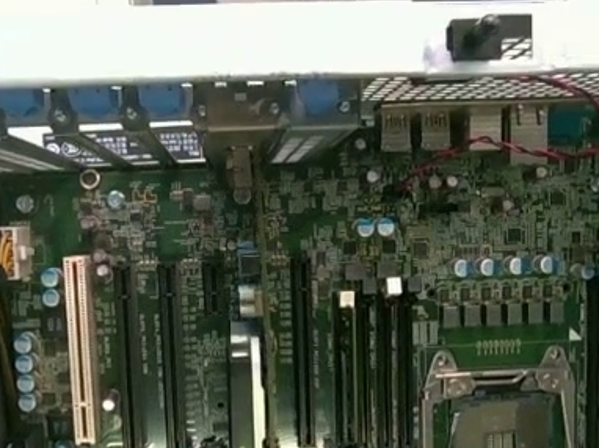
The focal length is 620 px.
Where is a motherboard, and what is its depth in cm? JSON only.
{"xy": [378, 295], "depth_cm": 28.8}
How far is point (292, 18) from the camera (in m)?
0.136
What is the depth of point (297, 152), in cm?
23.6
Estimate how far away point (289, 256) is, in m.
0.291
